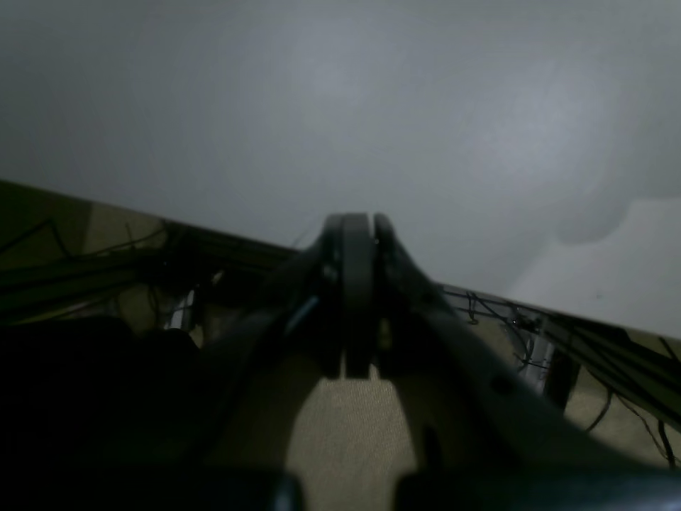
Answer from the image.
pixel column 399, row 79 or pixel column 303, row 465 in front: Pixel column 399, row 79
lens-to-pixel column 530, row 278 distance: 6.1 inches
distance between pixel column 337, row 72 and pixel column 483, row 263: 3.9 inches
